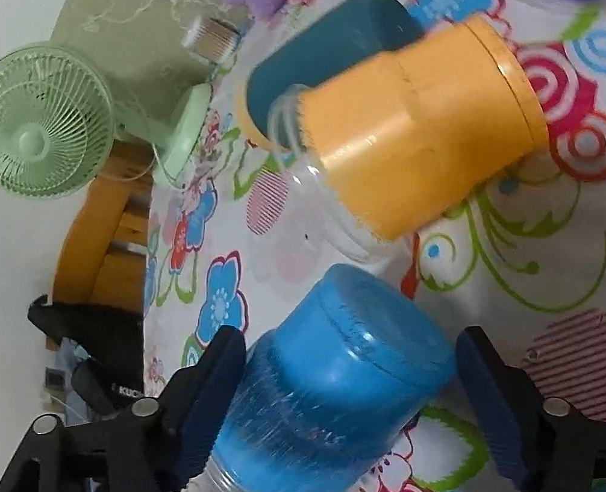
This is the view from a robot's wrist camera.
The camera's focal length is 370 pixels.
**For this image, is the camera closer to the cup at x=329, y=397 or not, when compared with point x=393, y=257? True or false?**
True

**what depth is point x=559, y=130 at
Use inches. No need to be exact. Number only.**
4

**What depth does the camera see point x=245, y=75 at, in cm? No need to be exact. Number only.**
40

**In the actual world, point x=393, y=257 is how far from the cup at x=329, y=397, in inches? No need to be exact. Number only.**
3

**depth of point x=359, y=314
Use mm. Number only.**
100

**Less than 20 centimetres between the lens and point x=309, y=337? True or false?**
True

